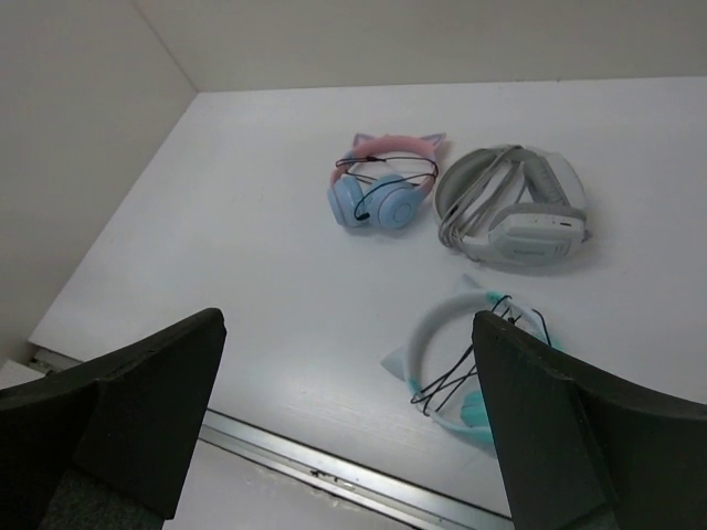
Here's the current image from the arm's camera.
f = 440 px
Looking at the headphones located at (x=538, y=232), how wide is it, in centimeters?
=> 20.5 cm
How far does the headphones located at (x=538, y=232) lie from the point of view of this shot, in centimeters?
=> 52.6 cm
